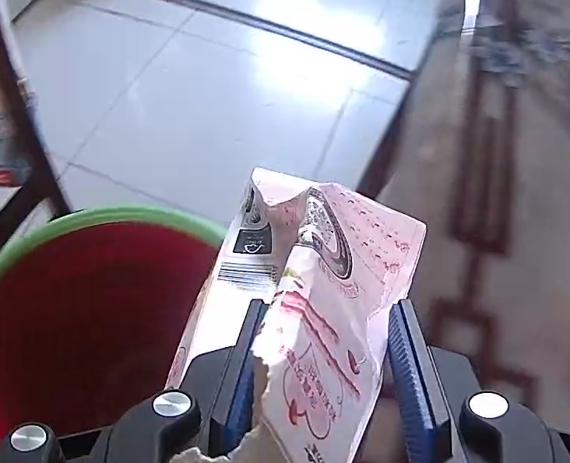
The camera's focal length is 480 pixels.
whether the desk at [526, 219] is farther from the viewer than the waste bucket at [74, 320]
no
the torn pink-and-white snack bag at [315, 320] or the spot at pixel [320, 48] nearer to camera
the torn pink-and-white snack bag at [315, 320]
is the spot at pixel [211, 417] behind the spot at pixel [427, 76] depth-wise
no
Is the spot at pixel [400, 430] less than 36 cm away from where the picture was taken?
yes
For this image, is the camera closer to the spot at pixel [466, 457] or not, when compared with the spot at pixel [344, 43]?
yes
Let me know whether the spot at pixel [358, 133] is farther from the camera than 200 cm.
no
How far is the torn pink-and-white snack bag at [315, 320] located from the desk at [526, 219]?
24.1 cm
